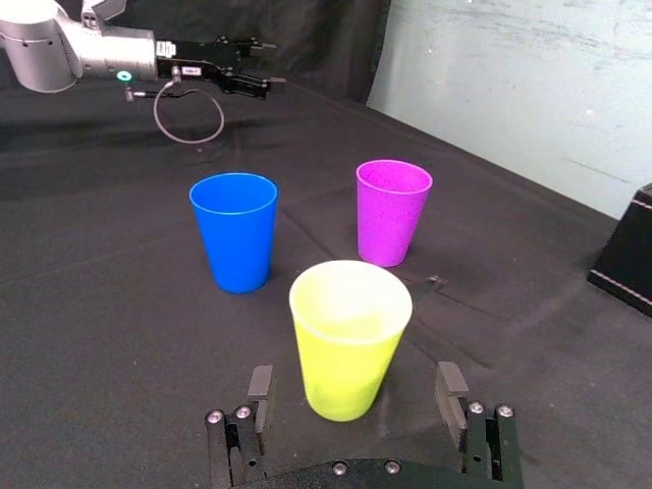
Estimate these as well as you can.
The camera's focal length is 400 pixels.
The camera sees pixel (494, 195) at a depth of 0.501 metres.
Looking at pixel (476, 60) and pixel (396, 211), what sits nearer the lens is pixel (396, 211).
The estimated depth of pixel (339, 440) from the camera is 0.232 metres.
